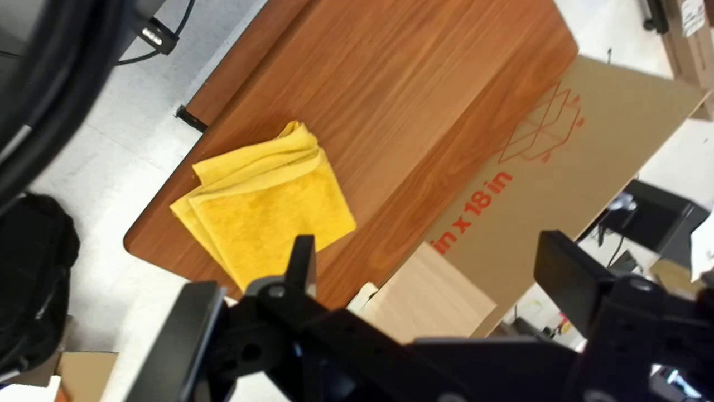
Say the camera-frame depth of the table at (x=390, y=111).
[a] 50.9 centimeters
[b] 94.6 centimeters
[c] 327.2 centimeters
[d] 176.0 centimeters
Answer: [a] 50.9 centimeters
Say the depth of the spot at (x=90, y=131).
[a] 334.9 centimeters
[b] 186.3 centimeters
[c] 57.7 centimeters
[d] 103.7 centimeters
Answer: [d] 103.7 centimeters
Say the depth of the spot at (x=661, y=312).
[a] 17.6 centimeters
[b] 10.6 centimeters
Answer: [b] 10.6 centimeters
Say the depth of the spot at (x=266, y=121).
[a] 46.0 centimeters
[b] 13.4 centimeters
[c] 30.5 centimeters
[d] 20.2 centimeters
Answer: [a] 46.0 centimeters
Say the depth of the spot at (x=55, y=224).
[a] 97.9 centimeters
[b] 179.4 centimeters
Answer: [a] 97.9 centimeters
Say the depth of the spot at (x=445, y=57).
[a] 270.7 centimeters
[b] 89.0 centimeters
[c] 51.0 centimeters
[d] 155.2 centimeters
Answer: [c] 51.0 centimeters
